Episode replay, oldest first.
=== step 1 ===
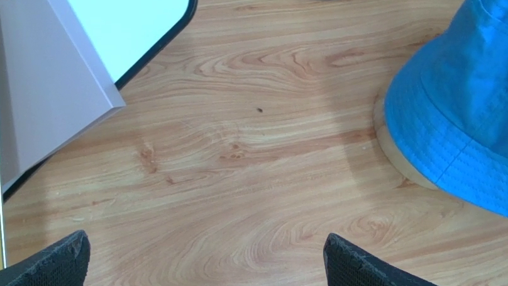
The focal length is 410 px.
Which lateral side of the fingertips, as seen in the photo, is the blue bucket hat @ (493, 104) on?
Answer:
Right
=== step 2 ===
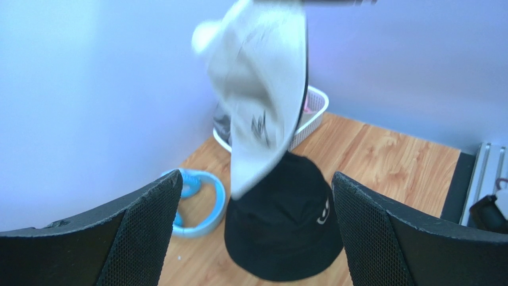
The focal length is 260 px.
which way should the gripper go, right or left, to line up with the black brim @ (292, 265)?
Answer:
Right
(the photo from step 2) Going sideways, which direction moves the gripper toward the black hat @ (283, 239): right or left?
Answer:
Right
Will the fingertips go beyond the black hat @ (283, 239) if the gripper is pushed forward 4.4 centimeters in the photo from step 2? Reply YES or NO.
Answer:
NO
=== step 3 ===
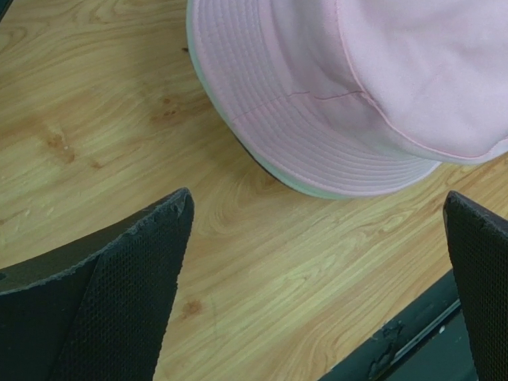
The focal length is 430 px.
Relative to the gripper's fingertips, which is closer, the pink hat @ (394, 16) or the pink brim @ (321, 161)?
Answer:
The pink hat
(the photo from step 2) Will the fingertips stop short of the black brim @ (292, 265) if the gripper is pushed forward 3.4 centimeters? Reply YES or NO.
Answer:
YES
